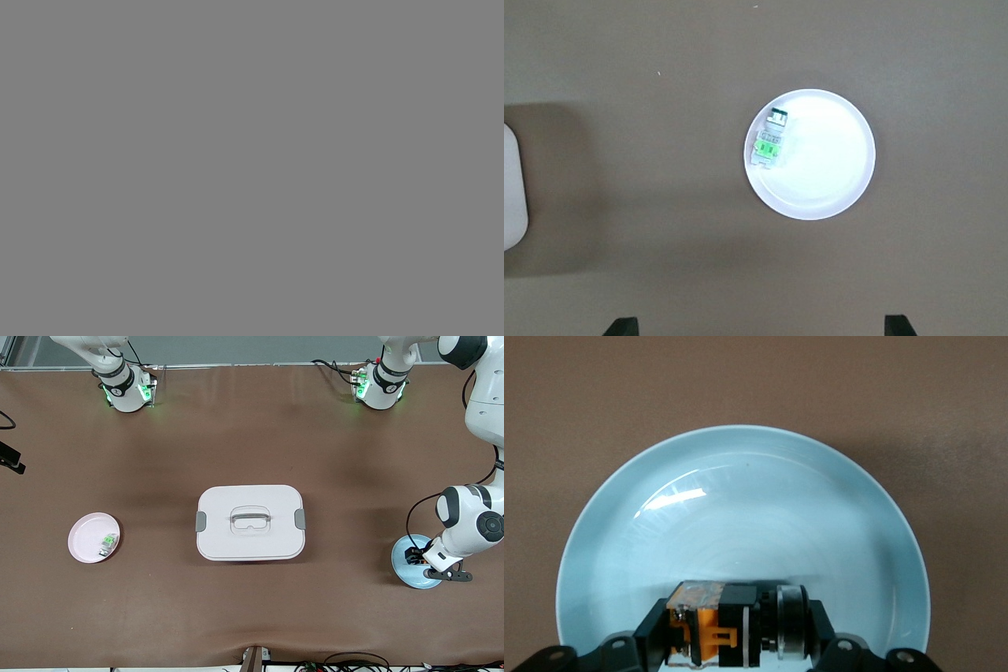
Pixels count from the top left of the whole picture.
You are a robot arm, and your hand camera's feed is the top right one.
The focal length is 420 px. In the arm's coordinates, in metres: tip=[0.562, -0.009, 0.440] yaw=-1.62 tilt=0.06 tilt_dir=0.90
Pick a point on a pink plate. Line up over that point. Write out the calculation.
Pink plate: at (810, 156)
Going straight down, the gripper lands at: (794, 188)
Error right in the image ≈ 0.024 m
Error up in the image ≈ 0.046 m
Image right, in the arm's axes = (cos(yaw), sin(yaw)) = (cos(-1.62), sin(-1.62)) = (-0.049, -0.999)
Image up, in the arm's axes = (-sin(yaw), cos(yaw)) = (0.999, -0.049)
Move = error right * image right + error up * image up = 0.024 * (-0.049, -0.999) + 0.046 * (0.999, -0.049) = (0.045, -0.026) m
New position = tip + move = (0.562, -0.009) + (0.045, -0.026) = (0.607, -0.035) m
Distance to move = sqrt(0.045^2 + (-0.026)^2) = 0.052 m
Lined up before moving (within 0.02 m)? 0.052 >= 0.02, so no
